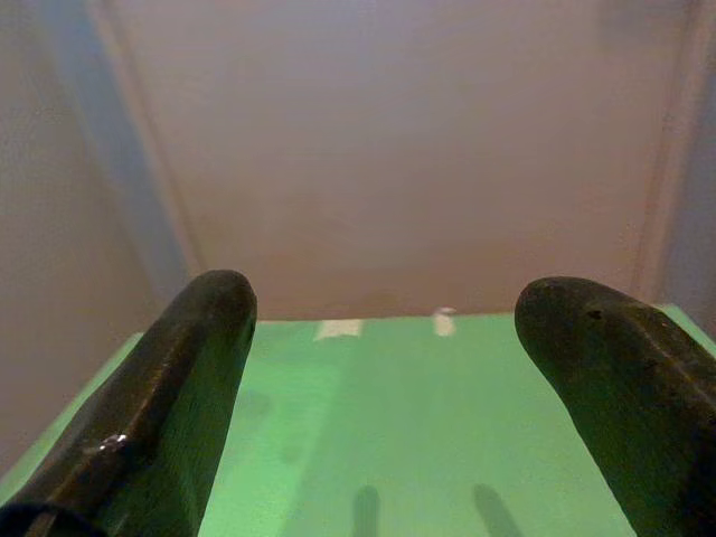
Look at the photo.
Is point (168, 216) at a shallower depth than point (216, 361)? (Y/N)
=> N
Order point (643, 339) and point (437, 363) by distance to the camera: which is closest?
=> Point (643, 339)
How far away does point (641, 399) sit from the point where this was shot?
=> 6.7 cm
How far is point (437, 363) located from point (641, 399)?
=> 36.0 cm
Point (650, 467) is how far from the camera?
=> 6.7 cm
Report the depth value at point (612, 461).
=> 7.6 cm
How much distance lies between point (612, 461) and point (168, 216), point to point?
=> 91.7 cm
